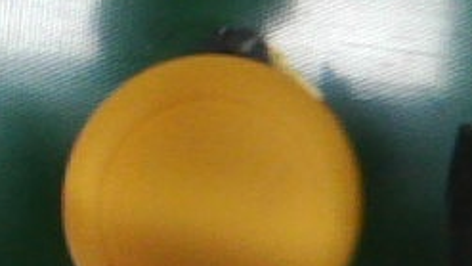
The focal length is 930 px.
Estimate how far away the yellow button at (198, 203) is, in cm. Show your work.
Real span ≈ 3.9 cm
Endpoints: (64, 203), (360, 203)
Apparent span = 360 − 64 = 296 px
Depth = focal length × real span ÷ apparent span = 930 × 3.9 ÷ 296 = 12.3 cm
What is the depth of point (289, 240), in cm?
12.0
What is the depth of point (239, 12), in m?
0.19
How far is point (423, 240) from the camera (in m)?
0.19
